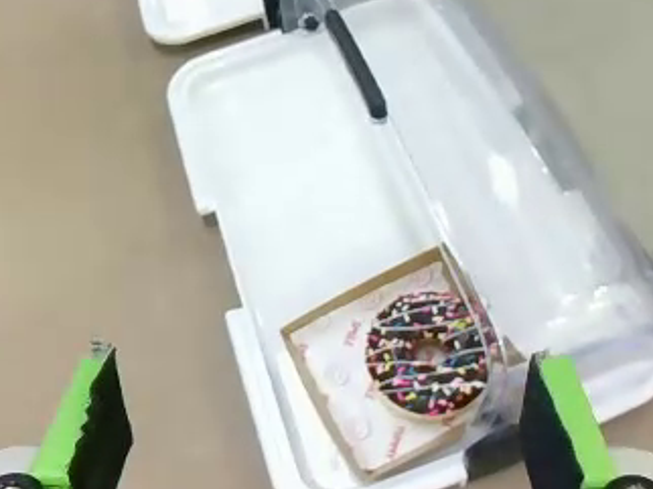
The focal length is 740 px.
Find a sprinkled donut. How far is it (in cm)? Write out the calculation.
Position in the image: (426, 352)
Opposite edges: (397, 299), (454, 412)
Apparent span = √((454 - 397)² + (412 - 299)²) = 127 px
Physical span ≈ 9.1 cm
Distance from the camera = focal length × physical span / apparent span = 740 × 9.1 / 127 = 53.0 cm
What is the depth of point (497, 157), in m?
0.42
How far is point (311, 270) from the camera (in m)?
0.59
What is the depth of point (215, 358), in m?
0.57
